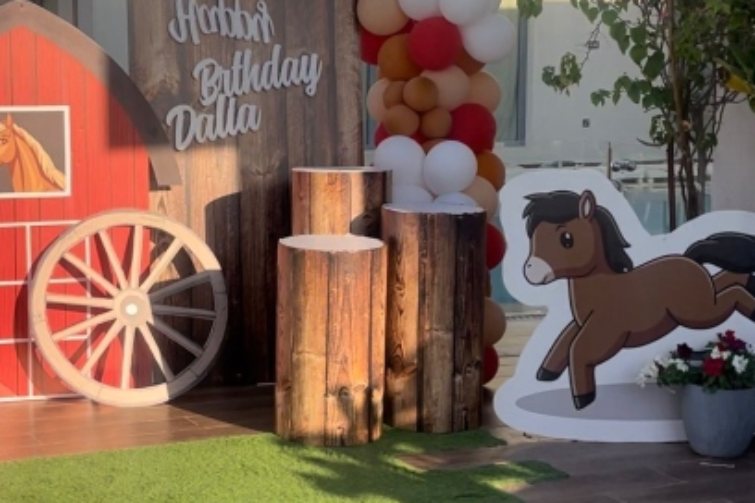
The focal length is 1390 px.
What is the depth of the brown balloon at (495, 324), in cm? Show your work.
Edge pixels: (491, 298), (491, 345)
True size: about 22.6 cm
Size in pixels = 345 - 298 = 47 px
Depth = focal length * true size / size in pixels = 1390 * 22.6 / 47 = 668.4 cm
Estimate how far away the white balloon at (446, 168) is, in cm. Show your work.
Edge pixels: (448, 139), (448, 194)
True size: about 25.5 cm
Size in pixels = 194 - 139 = 55 px
Depth = focal length * true size / size in pixels = 1390 * 25.5 / 55 = 644.5 cm
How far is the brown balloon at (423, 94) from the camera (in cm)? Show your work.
Edge pixels: (420, 75), (420, 113)
True size: about 18.0 cm
Size in pixels = 113 - 75 = 38 px
Depth = focal length * true size / size in pixels = 1390 * 18.0 / 38 = 658.4 cm
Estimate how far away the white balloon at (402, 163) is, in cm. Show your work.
Edge pixels: (373, 159), (423, 159)
True size: about 24.2 cm
Size in pixels = 423 - 373 = 50 px
Depth = focal length * true size / size in pixels = 1390 * 24.2 / 50 = 672.8 cm
